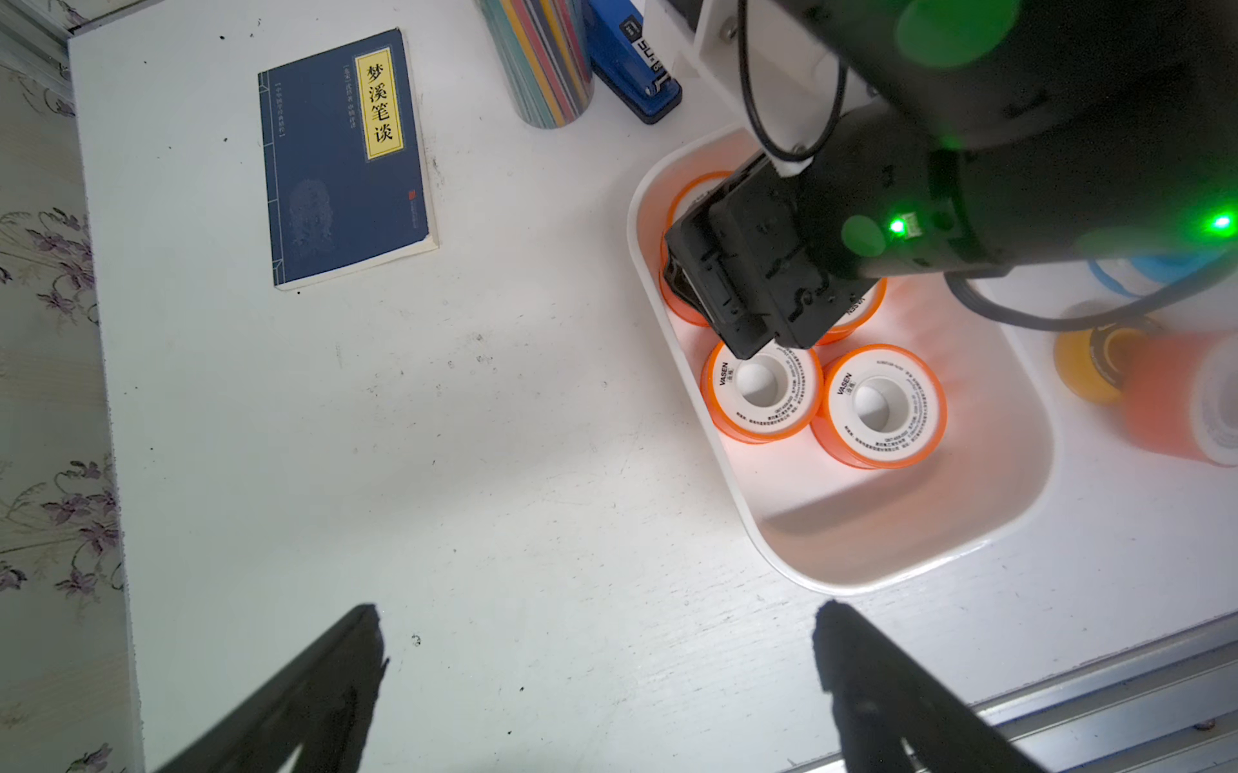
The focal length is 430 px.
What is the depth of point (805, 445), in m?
0.28
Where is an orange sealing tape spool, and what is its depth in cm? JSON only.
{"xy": [879, 425], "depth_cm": 27.6}
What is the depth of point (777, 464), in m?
0.28
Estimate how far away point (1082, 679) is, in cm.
24.9
